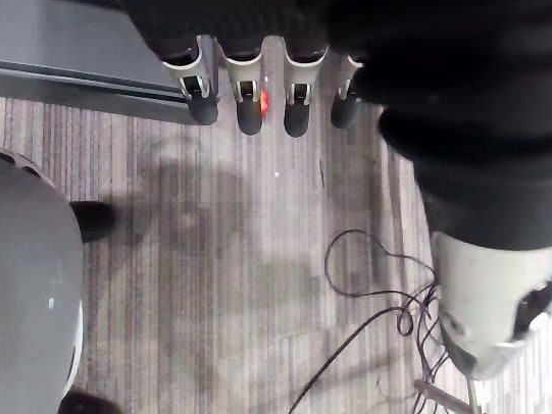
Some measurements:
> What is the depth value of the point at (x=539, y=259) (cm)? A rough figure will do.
7
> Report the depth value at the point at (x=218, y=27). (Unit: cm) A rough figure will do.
8
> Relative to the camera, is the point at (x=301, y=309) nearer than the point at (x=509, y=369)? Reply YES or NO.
YES
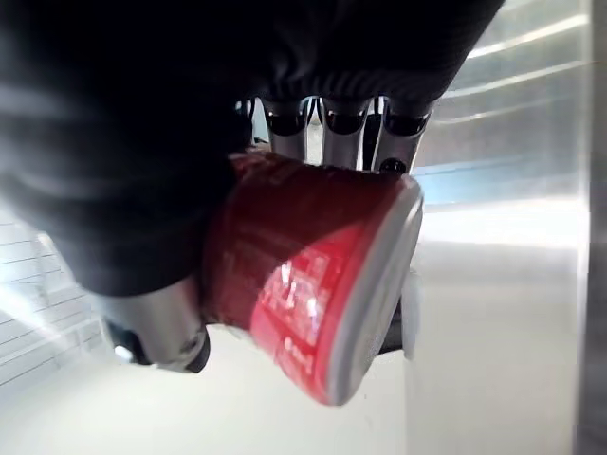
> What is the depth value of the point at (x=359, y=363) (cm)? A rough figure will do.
7
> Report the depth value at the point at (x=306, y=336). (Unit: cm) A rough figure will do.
7
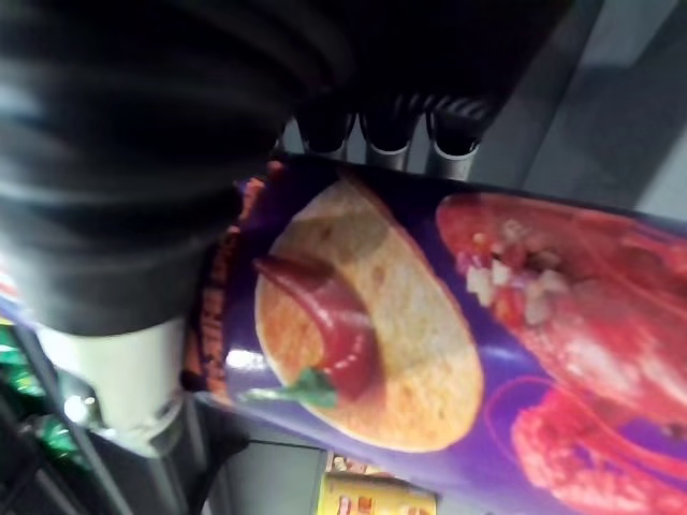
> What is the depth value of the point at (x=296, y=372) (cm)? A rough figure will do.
8
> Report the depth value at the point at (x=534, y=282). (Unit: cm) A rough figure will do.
7
